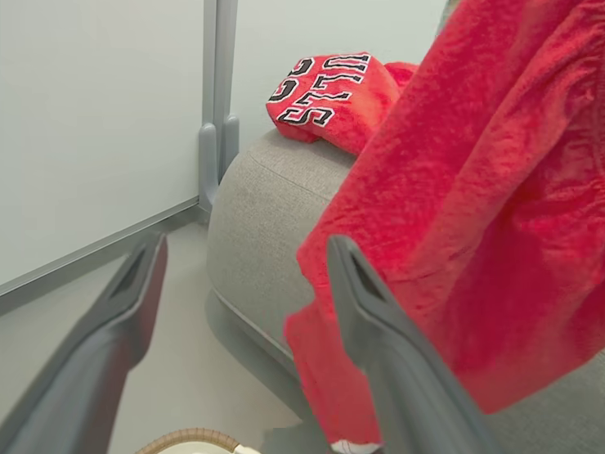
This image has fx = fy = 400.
the surface at (590,38) distance from viewpoint: 16.9cm
greater camera distance (the surface at (497,316), the surface at (423,410)): The surface at (497,316)
nearer the camera, the surface at (221,123) or the surface at (393,19): The surface at (221,123)
the surface at (467,208) distance from lens: 20.0cm
viewer distance to the surface at (232,115): 80.1cm
the surface at (590,38)–the surface at (393,19) distance: 110.5cm
est. distance the surface at (497,316) to the surface at (423,410): 18.6cm
